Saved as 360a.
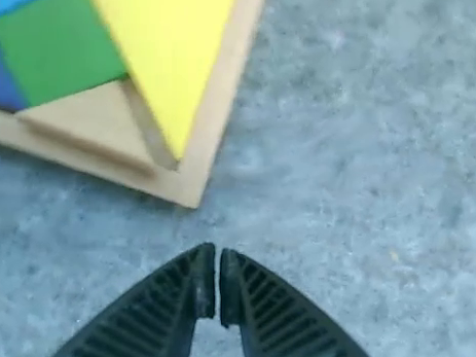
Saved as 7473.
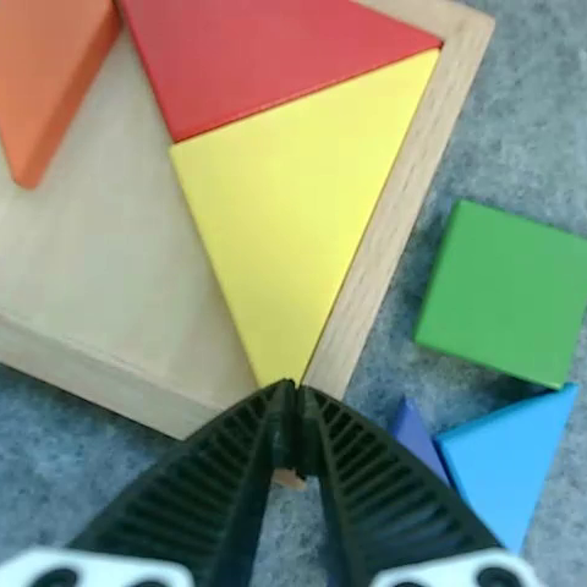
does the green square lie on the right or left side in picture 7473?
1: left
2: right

2

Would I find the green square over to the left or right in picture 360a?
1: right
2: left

2

